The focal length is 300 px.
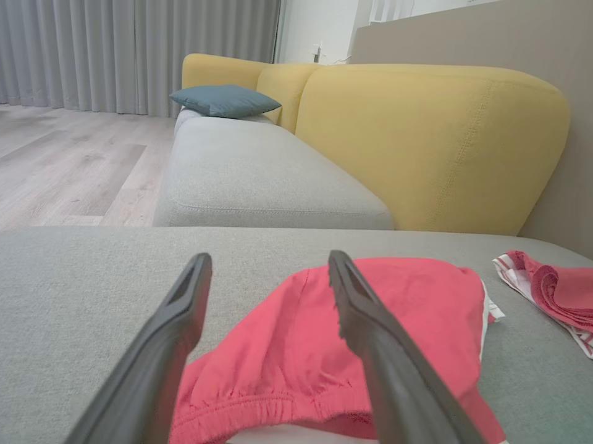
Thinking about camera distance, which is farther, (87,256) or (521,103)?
(521,103)

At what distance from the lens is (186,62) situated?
8.326 ft

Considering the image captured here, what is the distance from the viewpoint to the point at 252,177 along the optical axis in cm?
71.3

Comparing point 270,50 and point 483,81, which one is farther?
point 270,50

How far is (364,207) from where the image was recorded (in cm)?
73.4

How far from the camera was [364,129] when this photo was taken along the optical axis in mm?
996

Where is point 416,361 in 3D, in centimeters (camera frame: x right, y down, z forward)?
(2.5, 2.9, 6.3)

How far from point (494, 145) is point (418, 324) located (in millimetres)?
555

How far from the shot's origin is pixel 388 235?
52.3 cm

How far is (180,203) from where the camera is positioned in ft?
1.98

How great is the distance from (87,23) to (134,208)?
279.4 cm

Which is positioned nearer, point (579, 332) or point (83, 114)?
point (579, 332)

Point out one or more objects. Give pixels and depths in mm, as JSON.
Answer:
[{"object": "yellow sofa backrest", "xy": [428, 142], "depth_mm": 726}, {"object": "red garment", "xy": [293, 345], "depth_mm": 222}, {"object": "blue pillow", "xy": [225, 100], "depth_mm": 1593}]

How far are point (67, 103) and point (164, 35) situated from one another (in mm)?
1264

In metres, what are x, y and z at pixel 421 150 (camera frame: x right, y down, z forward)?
(0.293, -0.168, 0.745)

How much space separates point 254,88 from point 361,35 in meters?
1.21

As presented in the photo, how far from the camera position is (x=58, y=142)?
1.90 metres

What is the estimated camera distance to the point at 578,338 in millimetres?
334
